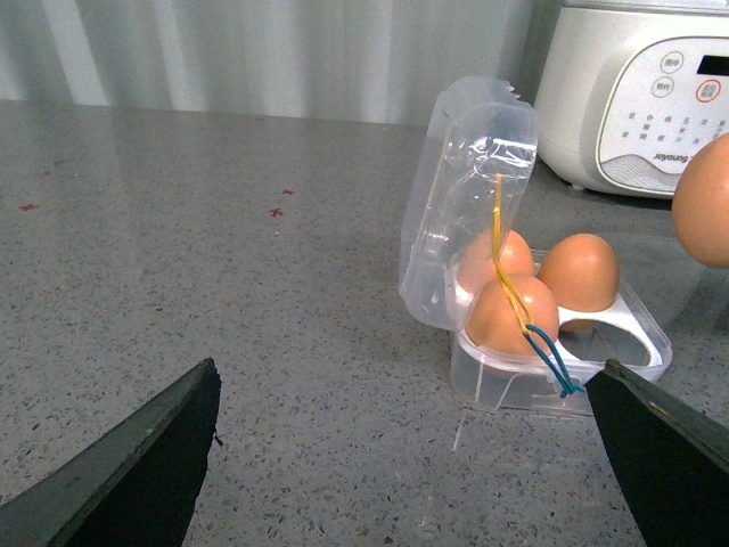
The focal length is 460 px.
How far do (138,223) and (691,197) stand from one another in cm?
37.7

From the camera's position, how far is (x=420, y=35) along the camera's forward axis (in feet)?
2.12

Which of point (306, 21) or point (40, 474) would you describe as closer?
point (40, 474)

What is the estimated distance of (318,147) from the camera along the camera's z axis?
590 mm

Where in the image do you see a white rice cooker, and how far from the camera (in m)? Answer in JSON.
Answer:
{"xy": [638, 90], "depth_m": 0.396}

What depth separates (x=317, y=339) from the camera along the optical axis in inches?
10.29

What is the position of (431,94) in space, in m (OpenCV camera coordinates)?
(0.102, -0.282, 0.686)

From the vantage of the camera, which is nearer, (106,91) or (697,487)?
(697,487)

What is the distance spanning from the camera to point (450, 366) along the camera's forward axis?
23.3 cm

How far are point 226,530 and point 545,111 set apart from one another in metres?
0.51

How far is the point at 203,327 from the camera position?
26.5cm

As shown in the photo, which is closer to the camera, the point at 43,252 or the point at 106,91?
the point at 43,252

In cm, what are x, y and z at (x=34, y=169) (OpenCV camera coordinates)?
(-34.2, -11.6, 46.8)

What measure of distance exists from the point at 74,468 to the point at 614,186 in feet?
1.61

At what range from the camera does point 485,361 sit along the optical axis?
0.21 m

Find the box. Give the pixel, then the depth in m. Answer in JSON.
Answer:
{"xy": [512, 381], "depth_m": 0.209}

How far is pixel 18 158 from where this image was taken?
492mm

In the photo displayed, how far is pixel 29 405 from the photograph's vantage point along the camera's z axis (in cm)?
21.1

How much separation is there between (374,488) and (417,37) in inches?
25.09
